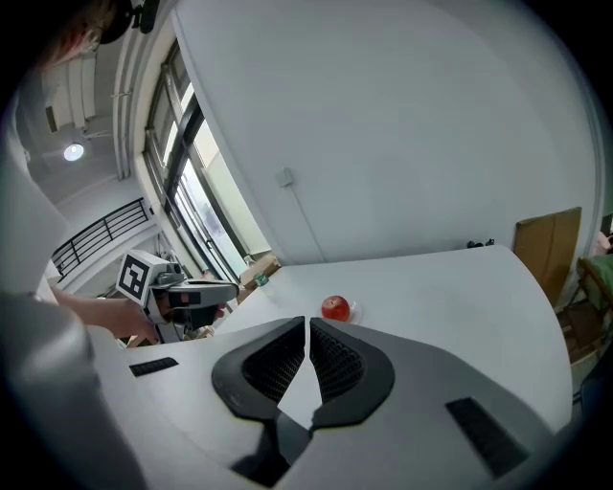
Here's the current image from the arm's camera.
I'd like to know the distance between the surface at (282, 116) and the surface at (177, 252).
It's about 3.849 metres.
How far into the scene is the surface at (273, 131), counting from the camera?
Its depth is about 0.599 metres.
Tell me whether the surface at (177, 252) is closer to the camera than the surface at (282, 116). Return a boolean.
False
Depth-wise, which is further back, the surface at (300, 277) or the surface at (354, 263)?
The surface at (300, 277) sits farther back.
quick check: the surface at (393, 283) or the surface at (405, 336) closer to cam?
The closer one is the surface at (405, 336).
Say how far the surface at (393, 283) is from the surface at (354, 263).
I get 0.220 metres.
